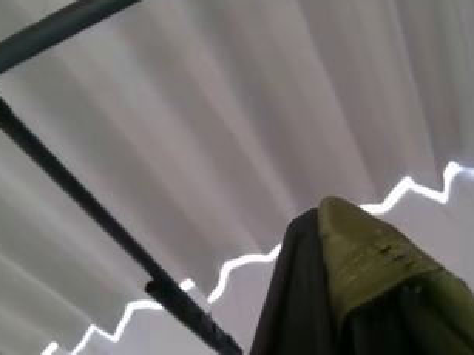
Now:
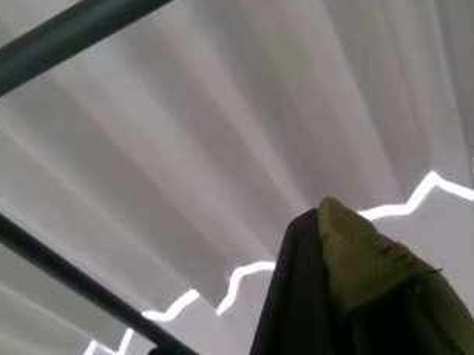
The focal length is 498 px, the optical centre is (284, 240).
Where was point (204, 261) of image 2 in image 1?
[199, 252]
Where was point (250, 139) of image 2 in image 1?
[242, 137]
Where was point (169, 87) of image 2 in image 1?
[172, 86]
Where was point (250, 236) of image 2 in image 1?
[241, 230]
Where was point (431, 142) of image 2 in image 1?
[405, 150]
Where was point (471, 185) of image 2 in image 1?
[440, 189]
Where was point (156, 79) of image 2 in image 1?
[161, 79]
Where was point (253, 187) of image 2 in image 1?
[244, 182]
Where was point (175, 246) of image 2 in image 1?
[171, 235]
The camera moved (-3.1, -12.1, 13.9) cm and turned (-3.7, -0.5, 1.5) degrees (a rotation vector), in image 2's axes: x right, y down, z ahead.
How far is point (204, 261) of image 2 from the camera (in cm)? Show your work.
In image 1: (199, 252)
Lens distortion: small
Without the rotation = (199, 252) rotated by (3.7, 0.5, -1.5) degrees = (203, 222)
Shift in y = 222 - 261 = -39 px
Pixels from centre = 222 - 240 = -18 px
Depth = (focal length * move down - pixels from centre * move ahead) / shift = (498 * (-12.1) - (-18) * 13.9) / (-39) = (-6025.8 - (-250.2)) / (-39) = -5775.6 / (-39) = 148.1 cm
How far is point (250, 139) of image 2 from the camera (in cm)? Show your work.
In image 1: (242, 137)
Lens distortion: small
Without the rotation = (242, 137) rotated by (3.7, 0.5, -1.5) degrees = (243, 104)
Shift in y = 104 - 139 = -35 px
Pixels from centre = 104 - 240 = -136 px
Depth = (focal length * move down - pixels from centre * move ahead) / shift = (498 * (-12.1) - (-136) * 13.9) / (-35) = (-6025.8 - (-1890.4)) / (-35) = -4135.4 / (-35) = 118.2 cm
